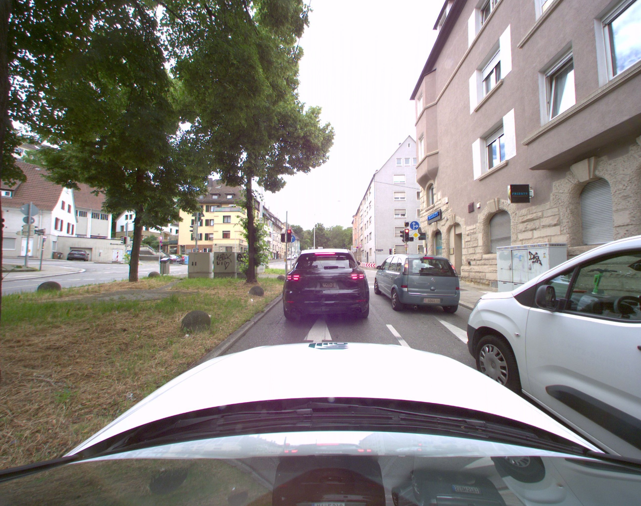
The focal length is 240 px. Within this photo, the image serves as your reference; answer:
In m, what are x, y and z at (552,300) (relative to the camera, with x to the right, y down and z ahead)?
(1.96, 0.42, 2.06)

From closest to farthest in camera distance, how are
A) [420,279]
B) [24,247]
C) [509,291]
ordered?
[509,291]
[420,279]
[24,247]

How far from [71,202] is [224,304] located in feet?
157

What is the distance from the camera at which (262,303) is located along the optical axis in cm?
679

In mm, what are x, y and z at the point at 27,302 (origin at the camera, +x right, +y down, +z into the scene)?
(-7272, 1220, 5852)

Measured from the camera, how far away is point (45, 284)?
10648 millimetres

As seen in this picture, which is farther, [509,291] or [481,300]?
[481,300]

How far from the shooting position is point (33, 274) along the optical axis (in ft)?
47.8

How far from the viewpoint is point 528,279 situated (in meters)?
2.38

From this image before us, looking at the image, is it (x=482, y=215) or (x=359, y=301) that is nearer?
(x=359, y=301)

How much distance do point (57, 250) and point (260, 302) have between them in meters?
43.5

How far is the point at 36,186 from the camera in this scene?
106 feet

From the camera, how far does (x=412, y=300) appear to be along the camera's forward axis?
20.3 feet

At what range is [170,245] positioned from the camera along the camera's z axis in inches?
2083

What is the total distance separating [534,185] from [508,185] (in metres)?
0.71

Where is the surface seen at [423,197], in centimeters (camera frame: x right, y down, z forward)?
(714, -390, 1748)

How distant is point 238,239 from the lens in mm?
46963

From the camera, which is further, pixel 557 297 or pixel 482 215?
pixel 482 215

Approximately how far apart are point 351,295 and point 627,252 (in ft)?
12.3

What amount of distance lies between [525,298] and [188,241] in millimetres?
57299

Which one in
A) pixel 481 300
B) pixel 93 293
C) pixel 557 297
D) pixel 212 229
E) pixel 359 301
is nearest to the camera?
pixel 557 297

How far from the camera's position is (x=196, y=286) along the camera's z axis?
934cm

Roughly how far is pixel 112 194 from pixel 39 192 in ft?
126
